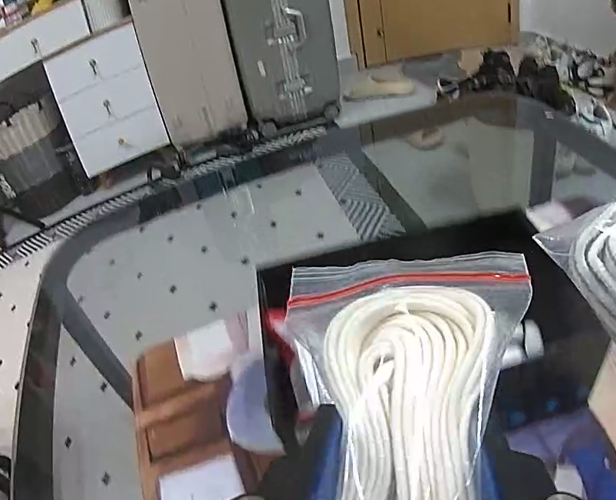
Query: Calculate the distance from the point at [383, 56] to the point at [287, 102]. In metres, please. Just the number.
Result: 0.77
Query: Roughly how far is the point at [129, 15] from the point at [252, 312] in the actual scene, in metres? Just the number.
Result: 1.42
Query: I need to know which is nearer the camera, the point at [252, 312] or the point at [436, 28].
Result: point at [252, 312]
